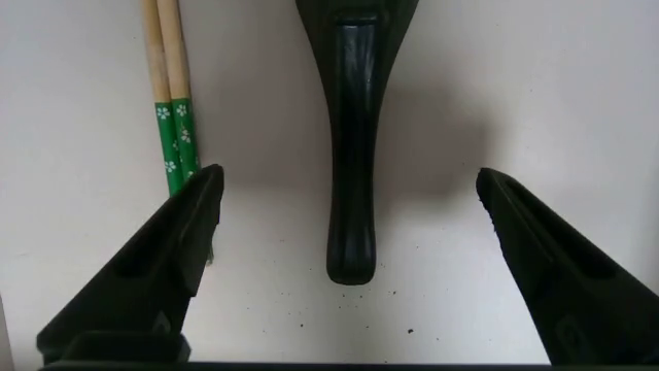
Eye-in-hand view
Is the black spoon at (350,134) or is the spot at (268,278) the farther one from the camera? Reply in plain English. I'd go with the spot at (268,278).
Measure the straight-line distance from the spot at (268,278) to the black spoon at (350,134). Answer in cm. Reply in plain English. 8.7 centimeters or so.
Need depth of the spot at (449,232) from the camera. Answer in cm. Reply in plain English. 16.2 centimeters or so.
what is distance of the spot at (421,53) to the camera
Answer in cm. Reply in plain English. Close to 14.6 centimeters.
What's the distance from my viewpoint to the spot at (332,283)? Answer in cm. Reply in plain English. About 17.0 centimeters.
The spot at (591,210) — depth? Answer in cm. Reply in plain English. Looks like 15.8 centimeters.
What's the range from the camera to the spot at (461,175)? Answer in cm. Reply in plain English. Its depth is about 15.6 centimeters.
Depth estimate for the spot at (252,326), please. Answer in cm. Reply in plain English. About 17.6 centimeters from the camera.
